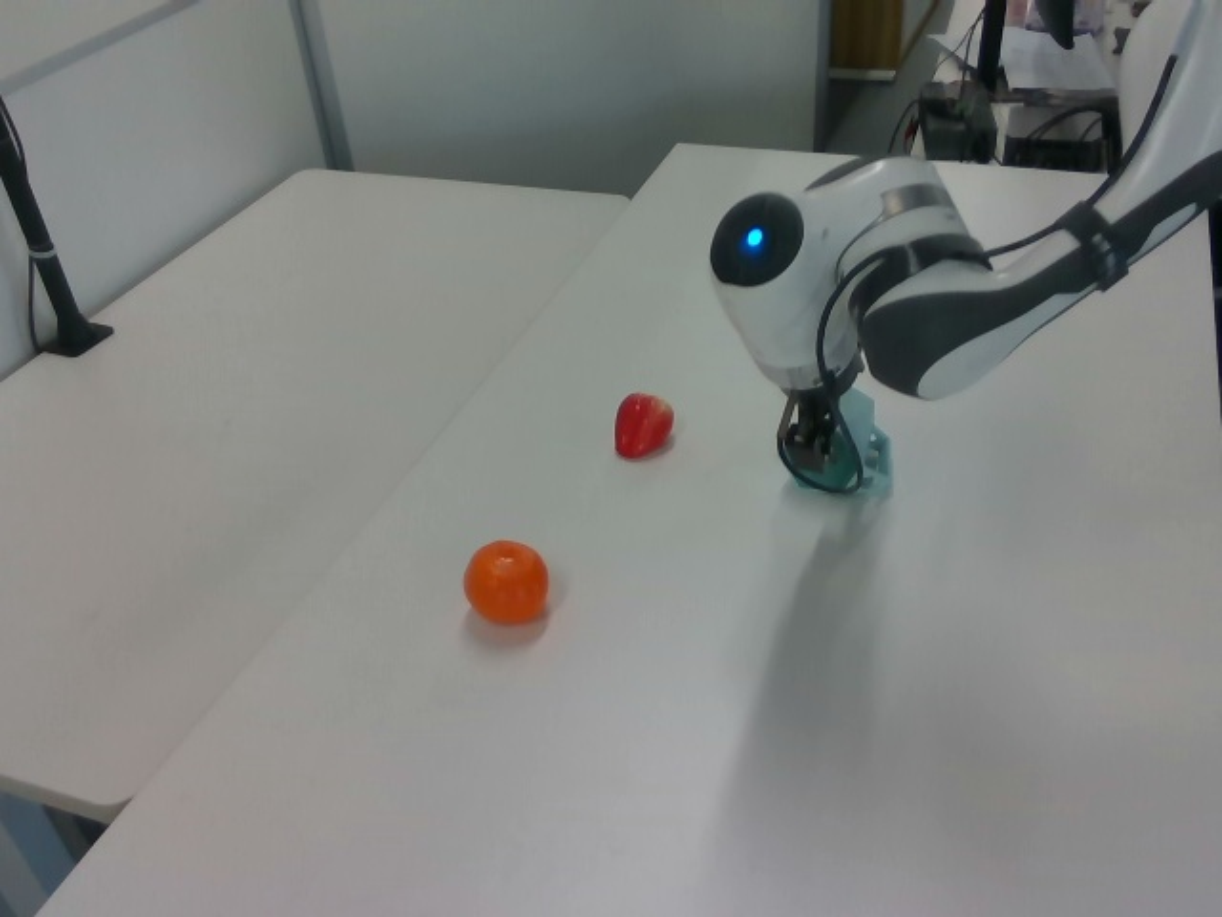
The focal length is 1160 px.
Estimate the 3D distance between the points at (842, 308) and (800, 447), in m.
0.163
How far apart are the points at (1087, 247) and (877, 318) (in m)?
0.138
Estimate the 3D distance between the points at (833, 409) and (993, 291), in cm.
26.8
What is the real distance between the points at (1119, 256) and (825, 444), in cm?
33.7
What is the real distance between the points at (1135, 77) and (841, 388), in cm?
32.2
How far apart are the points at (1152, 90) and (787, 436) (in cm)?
39.0
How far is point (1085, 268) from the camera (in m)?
0.752
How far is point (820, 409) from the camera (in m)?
1.000
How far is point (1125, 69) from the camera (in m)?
0.765
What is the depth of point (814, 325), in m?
0.842
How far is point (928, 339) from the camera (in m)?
0.764
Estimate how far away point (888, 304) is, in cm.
78.5
